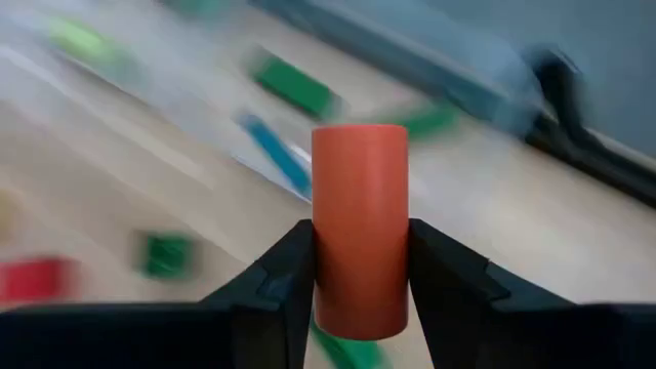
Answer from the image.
Width of the red-orange rounded plastic block at pixel 358,231 please. (Unit: millimetres) Roughly is fine. Leave out the unit. 27
Checking: how far is the red-orange rounded plastic block at pixel 358,231 from my camera right now in millimetres? Roughly is fine. Leave out the unit. 90
how long is the red-orange rounded plastic block at pixel 358,231 actually, not in the image
(Unit: millimetres) Roughly is fine. Leave out the unit. 59
